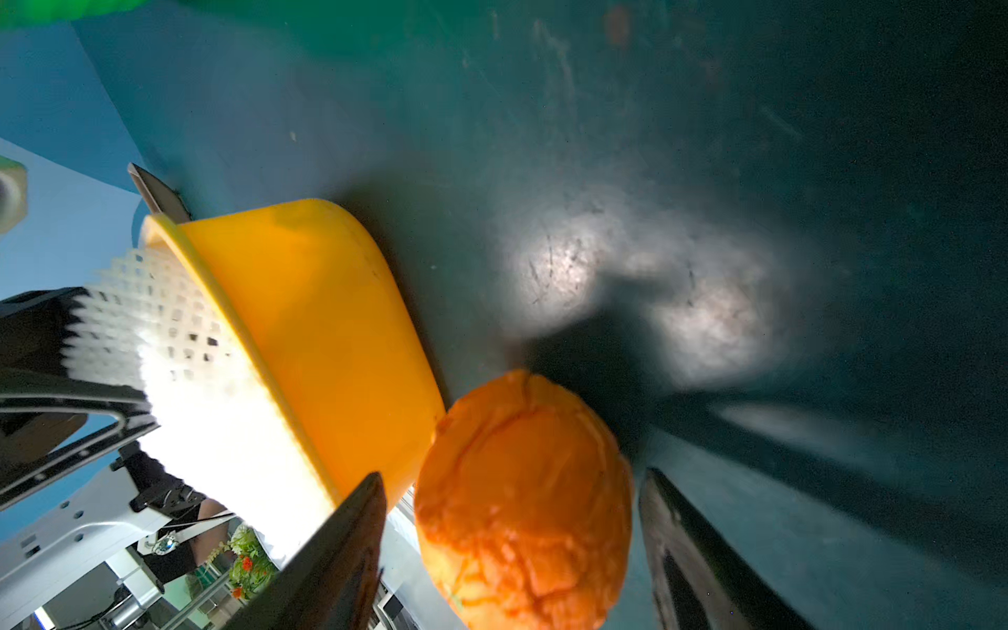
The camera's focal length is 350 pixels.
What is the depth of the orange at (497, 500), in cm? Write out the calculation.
True size ~ 5.9 cm
Edges: (415, 500), (630, 500)
Apparent size = 630 - 415 = 215 px
Depth = focal length * true size / apparent size = 350 * 5.9 / 215 = 9.6 cm
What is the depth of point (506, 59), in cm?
9.0
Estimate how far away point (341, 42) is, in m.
0.125
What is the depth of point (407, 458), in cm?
16.2
